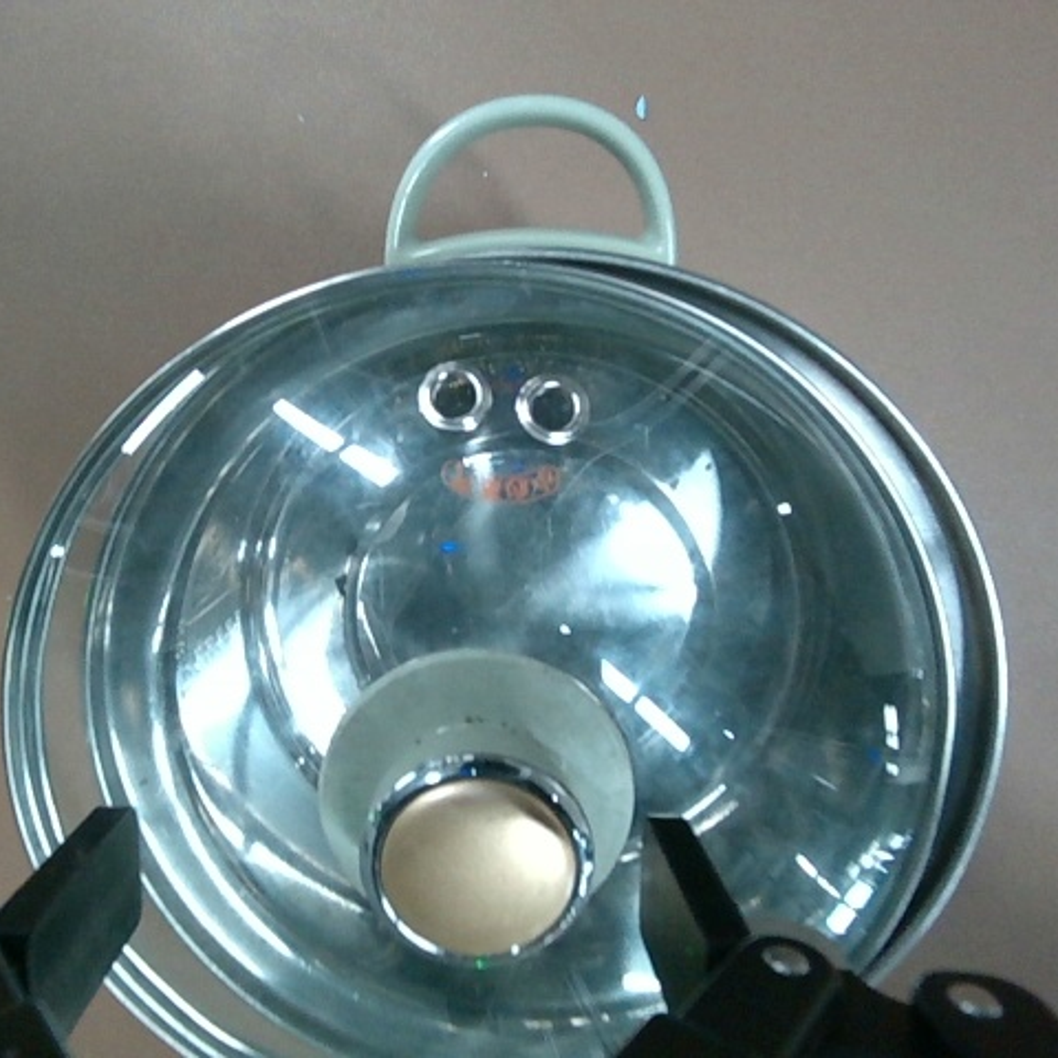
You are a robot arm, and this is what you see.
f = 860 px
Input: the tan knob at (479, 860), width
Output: about 3.7 cm
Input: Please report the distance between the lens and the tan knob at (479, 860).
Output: about 15.8 cm
